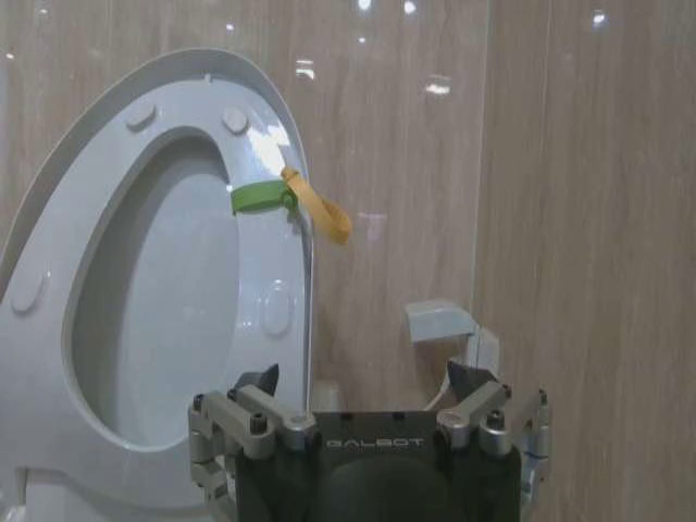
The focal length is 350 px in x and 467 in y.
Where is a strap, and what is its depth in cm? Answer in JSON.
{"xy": [293, 206], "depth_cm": 39.7}
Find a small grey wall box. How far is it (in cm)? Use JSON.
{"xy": [442, 320], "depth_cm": 56.8}
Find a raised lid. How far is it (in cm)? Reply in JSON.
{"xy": [162, 273], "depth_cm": 46.3}
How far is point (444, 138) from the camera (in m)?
0.71
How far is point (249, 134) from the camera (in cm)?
44.3
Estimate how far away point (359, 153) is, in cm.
71.1
